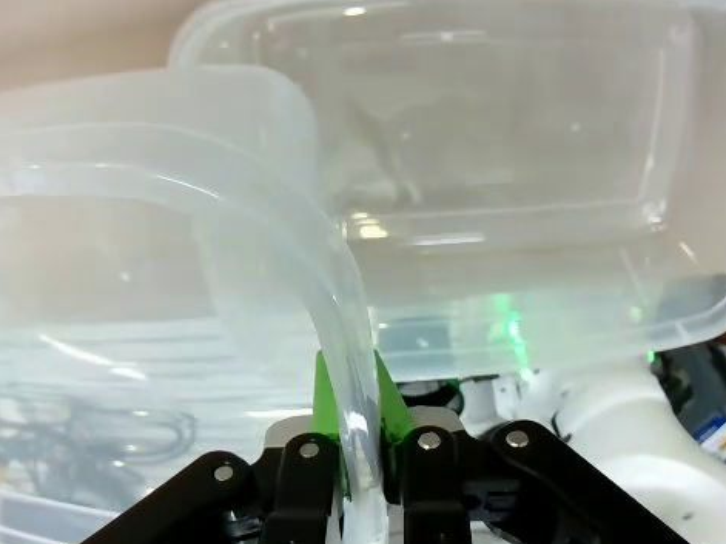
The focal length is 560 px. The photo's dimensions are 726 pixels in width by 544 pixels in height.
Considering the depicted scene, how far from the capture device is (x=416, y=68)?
307 millimetres

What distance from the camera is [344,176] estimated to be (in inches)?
13.57

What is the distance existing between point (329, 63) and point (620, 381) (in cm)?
35.7

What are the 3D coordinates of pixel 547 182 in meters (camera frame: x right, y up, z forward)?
(0.122, 0.058, 0.354)

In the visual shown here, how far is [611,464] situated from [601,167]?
0.232m

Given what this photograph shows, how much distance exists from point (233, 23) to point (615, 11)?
226mm

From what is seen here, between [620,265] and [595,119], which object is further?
[620,265]

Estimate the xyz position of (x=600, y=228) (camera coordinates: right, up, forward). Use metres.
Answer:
(0.170, 0.030, 0.376)

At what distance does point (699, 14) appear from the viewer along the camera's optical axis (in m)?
0.288

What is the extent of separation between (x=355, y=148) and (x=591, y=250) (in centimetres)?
18.9

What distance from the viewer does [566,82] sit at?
1.032 ft

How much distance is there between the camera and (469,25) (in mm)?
294

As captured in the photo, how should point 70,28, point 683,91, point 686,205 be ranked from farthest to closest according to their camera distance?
point 686,205
point 683,91
point 70,28

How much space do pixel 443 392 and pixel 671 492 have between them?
24.8 centimetres

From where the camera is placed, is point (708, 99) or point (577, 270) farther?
point (577, 270)

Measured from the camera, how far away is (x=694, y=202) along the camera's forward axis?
1.205ft

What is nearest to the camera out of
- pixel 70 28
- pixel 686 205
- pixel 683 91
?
pixel 70 28

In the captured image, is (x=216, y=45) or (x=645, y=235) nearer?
(x=216, y=45)

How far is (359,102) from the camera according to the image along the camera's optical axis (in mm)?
318

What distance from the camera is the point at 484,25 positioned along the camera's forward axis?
0.294 m

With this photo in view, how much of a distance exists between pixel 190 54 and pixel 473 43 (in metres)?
0.163

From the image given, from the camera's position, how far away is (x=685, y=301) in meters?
0.351

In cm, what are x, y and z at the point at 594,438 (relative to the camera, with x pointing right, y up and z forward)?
(19.2, -13.8, 42.4)
